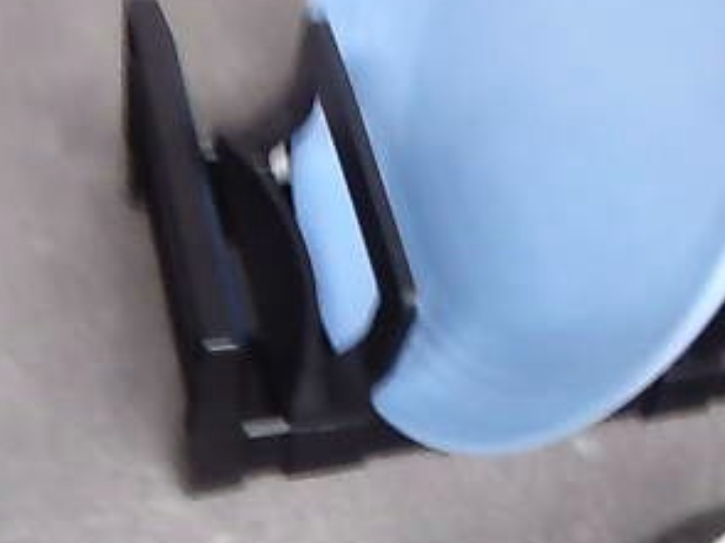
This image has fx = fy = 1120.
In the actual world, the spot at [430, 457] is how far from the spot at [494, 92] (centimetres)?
Straight line: 11.6 centimetres.

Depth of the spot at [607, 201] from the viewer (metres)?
Somewhere near 0.295 metres.

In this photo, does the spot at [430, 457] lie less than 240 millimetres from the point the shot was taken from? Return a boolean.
False

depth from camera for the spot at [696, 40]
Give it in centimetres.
Roughly 27.3 centimetres from the viewpoint.

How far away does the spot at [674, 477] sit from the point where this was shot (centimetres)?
The camera is 36.8 centimetres from the spot at [674, 477].

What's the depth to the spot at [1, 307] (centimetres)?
It's about 36.1 centimetres away.

